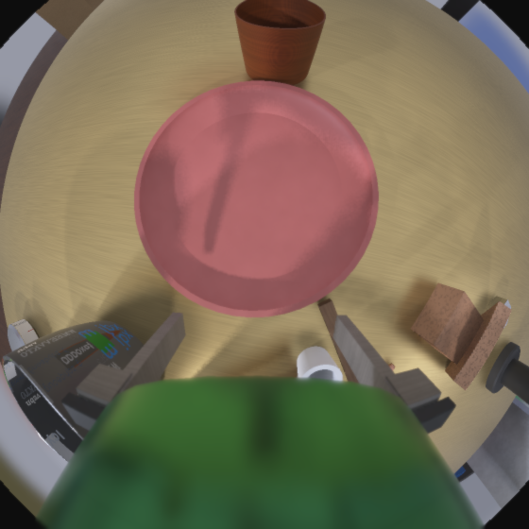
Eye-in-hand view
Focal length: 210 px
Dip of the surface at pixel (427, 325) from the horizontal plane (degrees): 90°
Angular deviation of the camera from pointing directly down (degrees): 7°
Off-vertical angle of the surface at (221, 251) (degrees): 90°
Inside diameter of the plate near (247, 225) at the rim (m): 0.159 m
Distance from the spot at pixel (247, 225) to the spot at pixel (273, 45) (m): 0.124 m
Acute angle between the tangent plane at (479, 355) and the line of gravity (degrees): 38°
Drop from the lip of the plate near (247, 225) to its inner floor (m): 0.014 m
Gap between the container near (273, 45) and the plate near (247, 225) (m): 0.007 m
